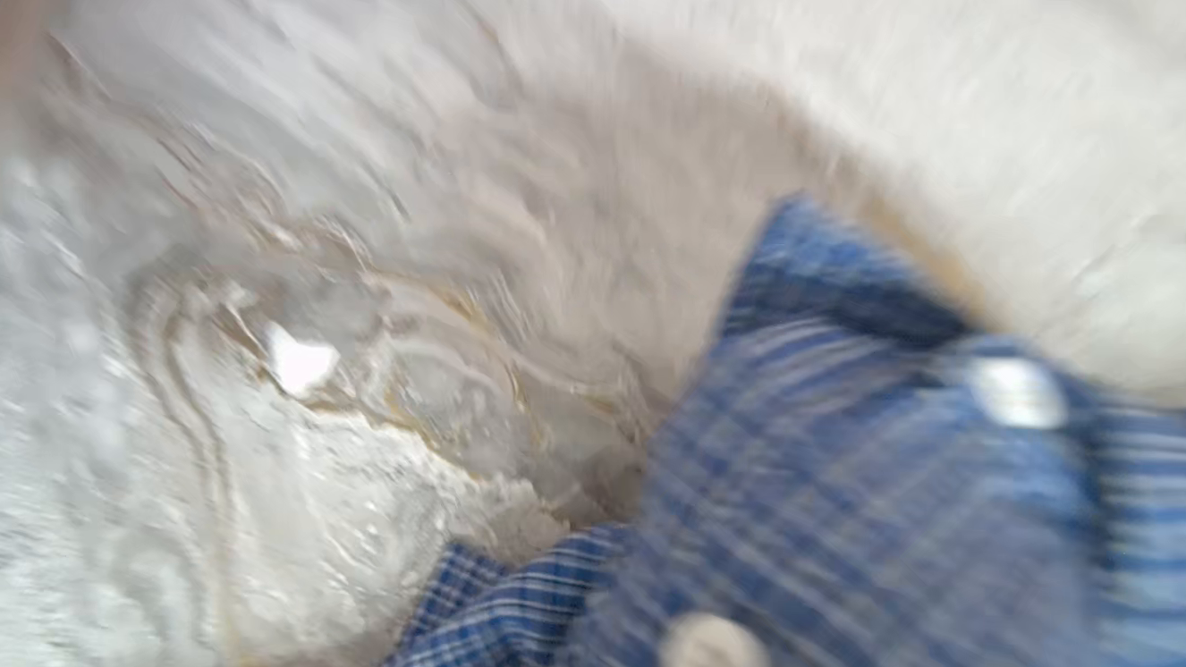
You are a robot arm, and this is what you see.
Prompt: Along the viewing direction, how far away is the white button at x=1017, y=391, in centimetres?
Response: 10.1 cm

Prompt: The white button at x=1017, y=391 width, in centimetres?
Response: 1.4 cm

